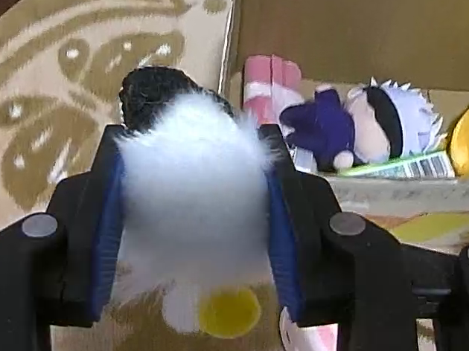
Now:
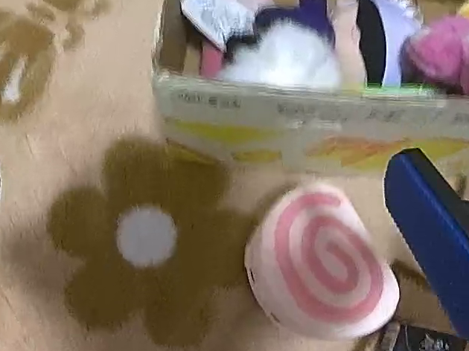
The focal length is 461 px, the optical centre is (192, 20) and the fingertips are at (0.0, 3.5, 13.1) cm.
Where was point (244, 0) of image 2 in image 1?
[276, 96]
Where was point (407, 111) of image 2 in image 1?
[424, 189]
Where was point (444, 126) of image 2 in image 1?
[456, 201]
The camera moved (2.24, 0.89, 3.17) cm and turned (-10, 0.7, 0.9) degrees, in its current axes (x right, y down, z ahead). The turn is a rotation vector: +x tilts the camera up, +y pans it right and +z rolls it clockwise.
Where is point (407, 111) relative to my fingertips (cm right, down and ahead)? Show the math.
Same point in image 1: (424, 189)
Lens distortion: too large to triangulate
Depth ≈ 16.7 cm
Right of the camera ≈ 8.6 cm
Down from the camera ≈ 3.6 cm
Offset = (right, down, depth) - fingertips = (8.6, 3.6, 16.7) - (0.0, 3.5, 13.1) = (8.6, 0.1, 3.6) cm
Between the fingers? no
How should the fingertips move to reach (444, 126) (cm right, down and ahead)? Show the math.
Same point in image 1: (456, 201)
Lens distortion: too large to triangulate
Depth ≈ 17.7 cm
Right of the camera ≈ 11.0 cm
Down from the camera ≈ 4.7 cm
Offset = (right, down, depth) - fingertips = (11.0, 4.7, 17.7) - (0.0, 3.5, 13.1) = (11.0, 1.2, 4.6) cm
Between the fingers? no
